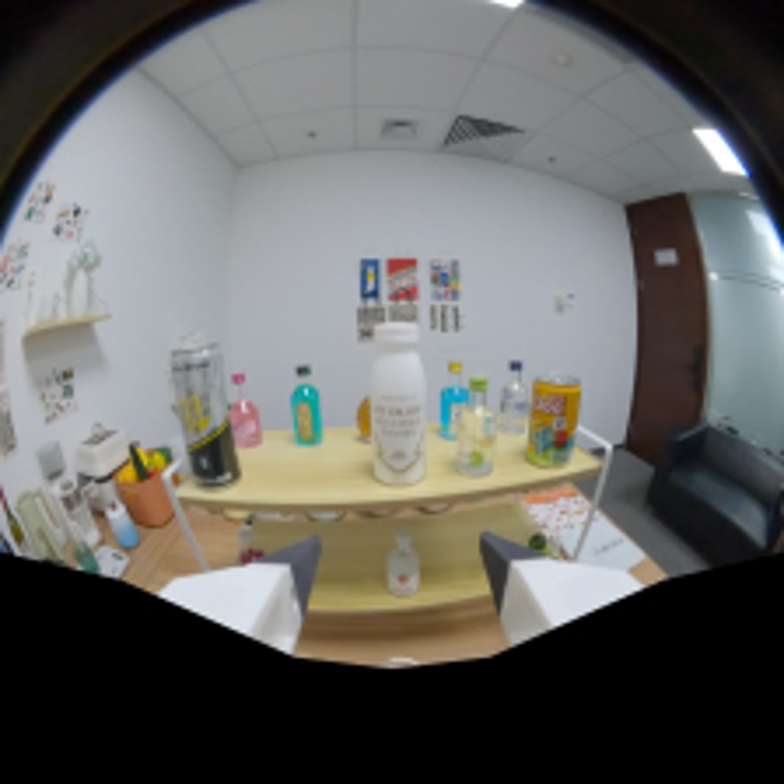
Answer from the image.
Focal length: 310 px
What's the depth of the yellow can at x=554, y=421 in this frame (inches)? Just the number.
10.9
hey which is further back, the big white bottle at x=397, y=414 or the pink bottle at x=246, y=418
pink bottle
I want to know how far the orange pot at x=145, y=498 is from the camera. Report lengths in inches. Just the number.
21.9
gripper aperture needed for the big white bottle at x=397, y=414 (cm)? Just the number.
4.6
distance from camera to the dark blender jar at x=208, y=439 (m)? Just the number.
0.251
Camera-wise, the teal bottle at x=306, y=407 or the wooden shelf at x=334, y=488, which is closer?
wooden shelf
